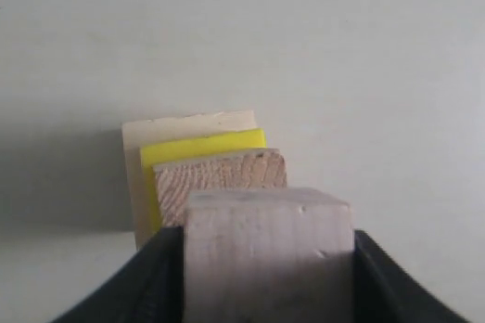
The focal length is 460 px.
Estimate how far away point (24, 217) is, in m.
0.32
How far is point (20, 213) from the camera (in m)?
0.32
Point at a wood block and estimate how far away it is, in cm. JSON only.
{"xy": [269, 251], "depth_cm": 10.1}
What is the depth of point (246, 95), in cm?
36.1
